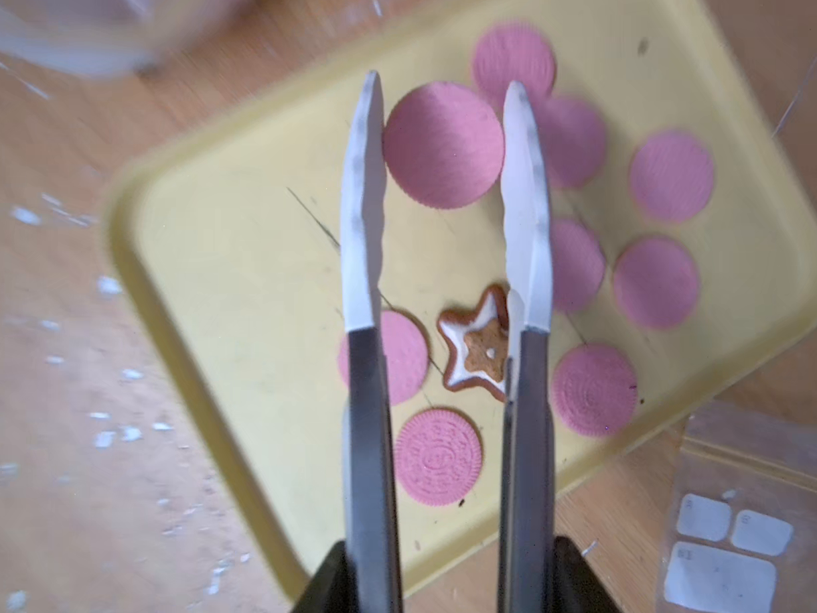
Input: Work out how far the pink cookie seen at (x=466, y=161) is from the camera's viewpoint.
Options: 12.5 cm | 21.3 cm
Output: 12.5 cm
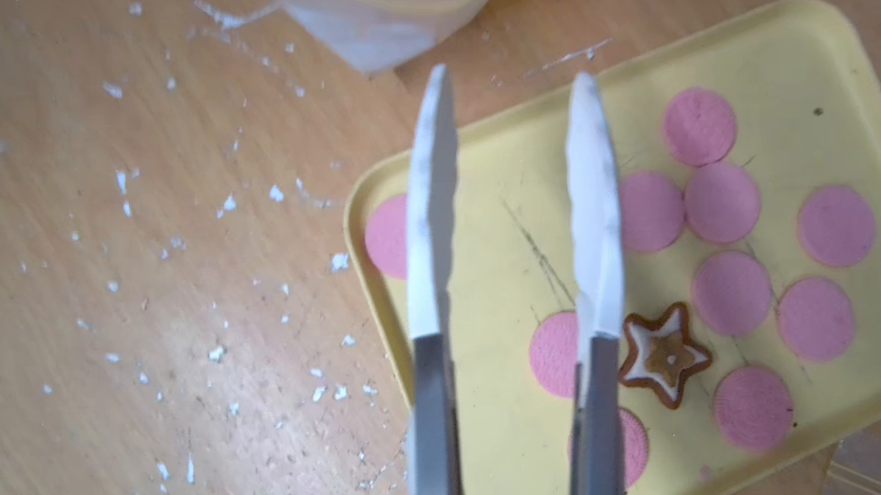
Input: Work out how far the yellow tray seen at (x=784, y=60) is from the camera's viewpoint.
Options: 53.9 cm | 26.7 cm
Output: 26.7 cm
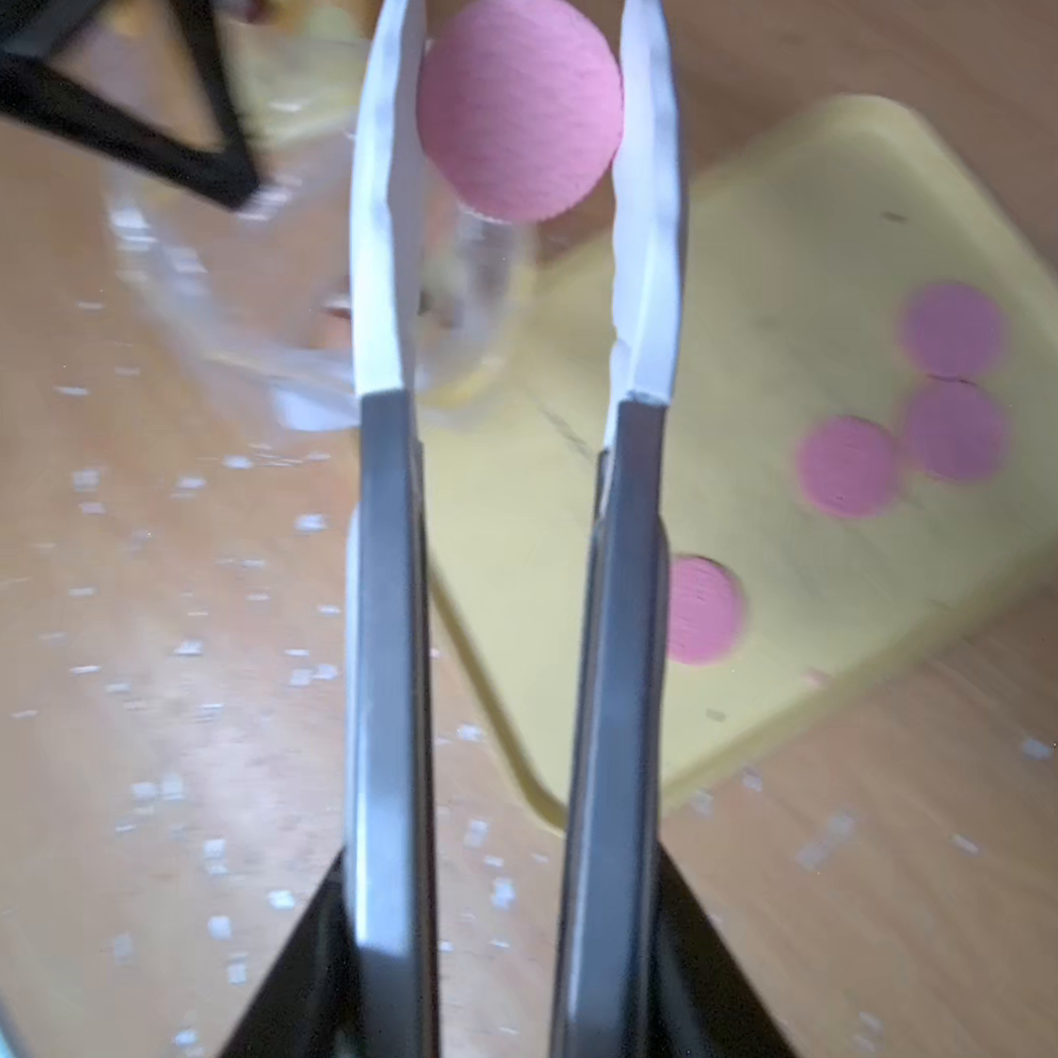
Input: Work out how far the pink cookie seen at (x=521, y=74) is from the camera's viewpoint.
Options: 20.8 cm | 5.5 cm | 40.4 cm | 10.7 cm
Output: 10.7 cm
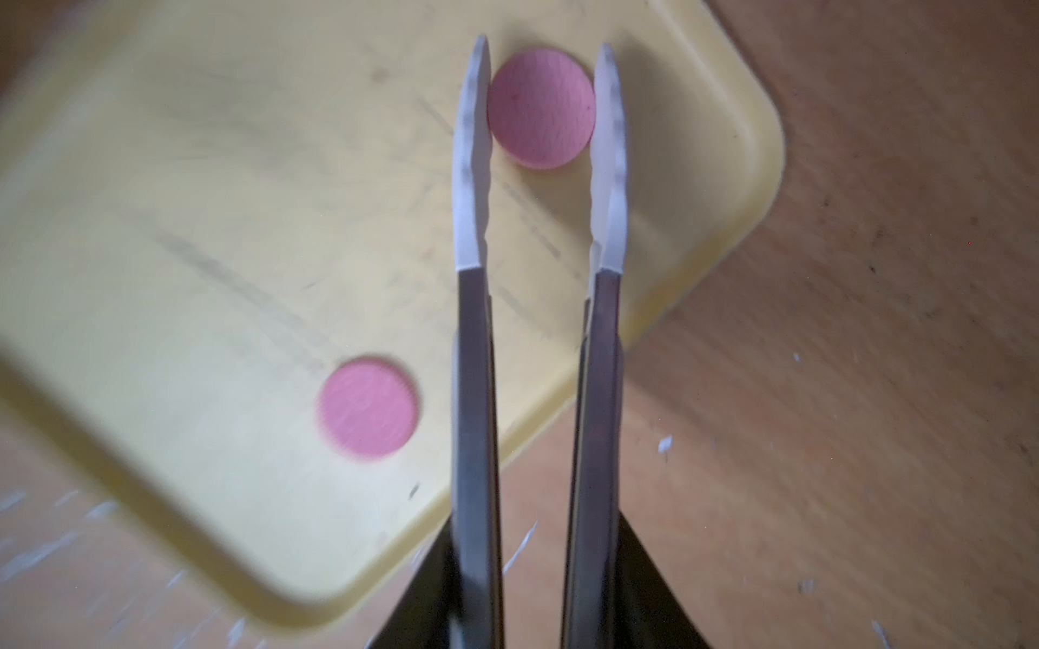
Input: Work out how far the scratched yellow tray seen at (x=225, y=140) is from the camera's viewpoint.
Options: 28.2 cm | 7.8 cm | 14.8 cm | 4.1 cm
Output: 14.8 cm
